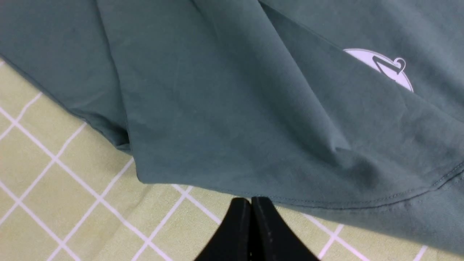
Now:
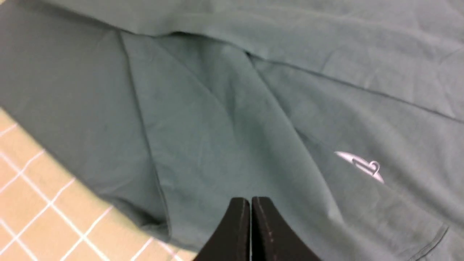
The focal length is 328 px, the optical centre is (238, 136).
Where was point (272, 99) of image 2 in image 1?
out of view
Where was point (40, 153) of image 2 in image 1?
[0, 65]
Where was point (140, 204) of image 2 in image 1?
[118, 119]
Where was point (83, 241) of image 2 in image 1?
[55, 164]
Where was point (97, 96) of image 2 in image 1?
out of view
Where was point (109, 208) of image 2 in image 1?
[83, 126]
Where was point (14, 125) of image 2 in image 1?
out of view
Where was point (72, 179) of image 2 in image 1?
[38, 94]
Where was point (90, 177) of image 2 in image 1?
[57, 91]
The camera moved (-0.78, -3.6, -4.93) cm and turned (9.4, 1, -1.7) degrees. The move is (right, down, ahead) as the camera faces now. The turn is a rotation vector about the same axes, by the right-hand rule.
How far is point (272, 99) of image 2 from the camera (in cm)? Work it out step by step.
Same point in image 1: out of view, so can't triangulate
Depth by eye: about 31.8 cm
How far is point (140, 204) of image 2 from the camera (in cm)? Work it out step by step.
Same point in image 1: (118, 119)
Lens distortion: small
Corrected for the turn = (118, 119) rotated by (-9.4, -1, 1.7) degrees = (111, 169)
Shift in y = 169 - 204 = -35 px
Pixels from centre = 169 - 136 = 33 px
Depth = (focal length * move down - pixels from centre * move ahead) / shift = (328 * (-3.6) - 33 * (-4.93)) / (-35) = (-1180.8 - (-162.69)) / (-35) = -1018.11 / (-35) = 29.1 cm
